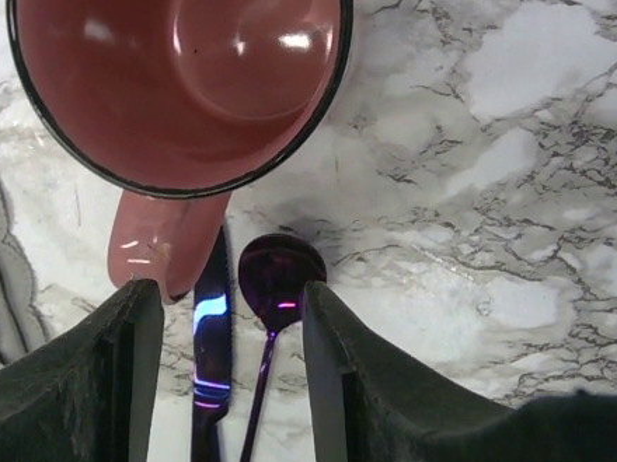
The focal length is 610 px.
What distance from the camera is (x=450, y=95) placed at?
0.831ft

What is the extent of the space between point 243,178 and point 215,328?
155 millimetres

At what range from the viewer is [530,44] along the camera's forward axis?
0.802 feet

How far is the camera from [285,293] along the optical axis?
26.0 cm

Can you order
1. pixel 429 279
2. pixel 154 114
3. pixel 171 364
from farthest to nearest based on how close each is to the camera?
pixel 171 364, pixel 429 279, pixel 154 114

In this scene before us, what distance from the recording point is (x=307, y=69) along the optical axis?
245mm

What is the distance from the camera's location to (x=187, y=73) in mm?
248

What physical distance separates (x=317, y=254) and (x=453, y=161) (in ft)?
0.226

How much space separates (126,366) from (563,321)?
221 mm

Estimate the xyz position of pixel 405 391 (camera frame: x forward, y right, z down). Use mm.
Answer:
(82, 13, 21)

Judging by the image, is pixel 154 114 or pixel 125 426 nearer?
pixel 125 426

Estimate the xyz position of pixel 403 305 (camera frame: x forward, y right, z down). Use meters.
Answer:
(0.281, 0.042, 0.034)

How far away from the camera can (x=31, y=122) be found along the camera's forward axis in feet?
0.901

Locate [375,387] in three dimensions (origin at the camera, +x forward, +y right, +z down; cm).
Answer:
(8.3, 0.9, 2.1)

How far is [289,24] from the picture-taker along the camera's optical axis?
0.795 ft

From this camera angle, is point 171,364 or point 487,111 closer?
point 487,111

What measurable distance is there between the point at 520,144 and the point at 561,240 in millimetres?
45

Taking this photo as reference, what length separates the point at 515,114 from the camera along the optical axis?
0.829 ft

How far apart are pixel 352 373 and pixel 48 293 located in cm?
25.3

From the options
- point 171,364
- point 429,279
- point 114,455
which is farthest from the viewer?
point 171,364

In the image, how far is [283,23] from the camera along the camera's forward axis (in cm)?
24.3
